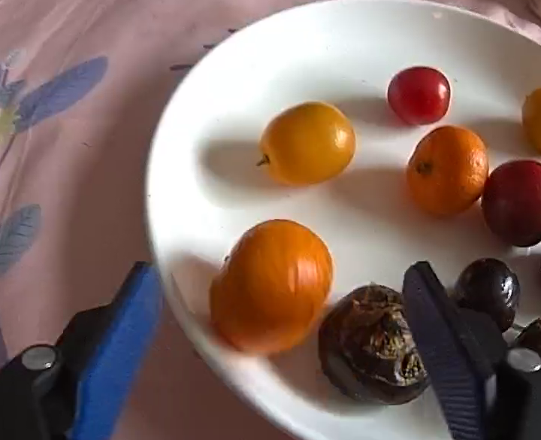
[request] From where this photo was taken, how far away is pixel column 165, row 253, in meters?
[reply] 0.158
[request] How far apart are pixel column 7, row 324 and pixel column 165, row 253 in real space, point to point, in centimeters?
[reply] 8.6
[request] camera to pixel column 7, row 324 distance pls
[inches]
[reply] 6.8
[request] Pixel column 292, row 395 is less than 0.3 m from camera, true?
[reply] Yes
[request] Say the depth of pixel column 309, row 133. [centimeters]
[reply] 18.8
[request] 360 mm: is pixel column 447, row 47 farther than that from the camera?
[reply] No
